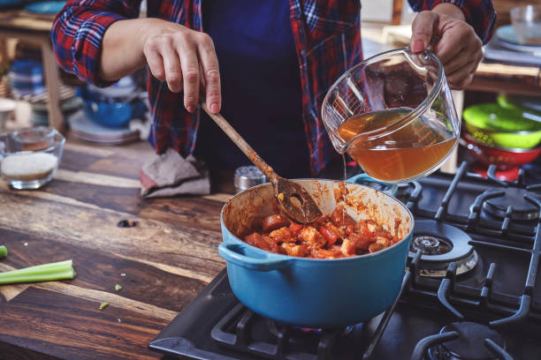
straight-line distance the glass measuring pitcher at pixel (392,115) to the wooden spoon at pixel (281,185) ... 0.165 m
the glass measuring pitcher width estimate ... 0.162 m
